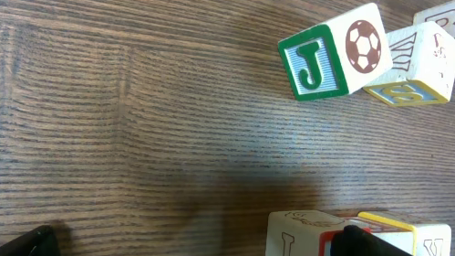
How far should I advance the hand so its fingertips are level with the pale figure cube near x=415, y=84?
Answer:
Roughly 7 cm
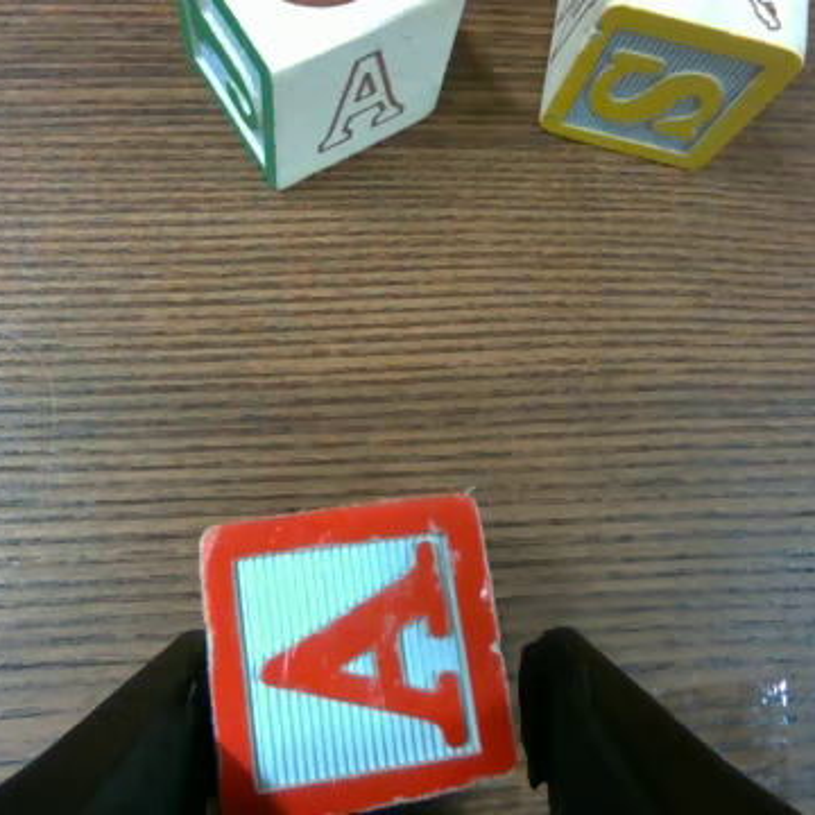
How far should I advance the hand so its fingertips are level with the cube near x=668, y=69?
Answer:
Roughly 5 cm
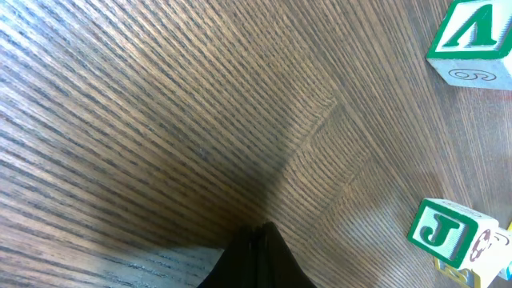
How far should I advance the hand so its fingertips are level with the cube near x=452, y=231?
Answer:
Roughly 4 cm
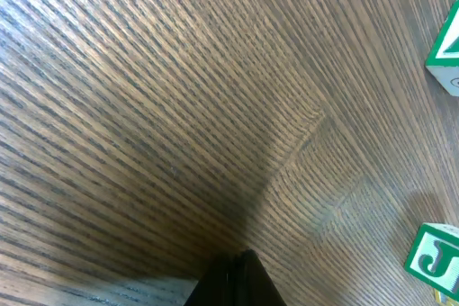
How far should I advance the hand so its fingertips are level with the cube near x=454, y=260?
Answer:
Roughly 4 cm
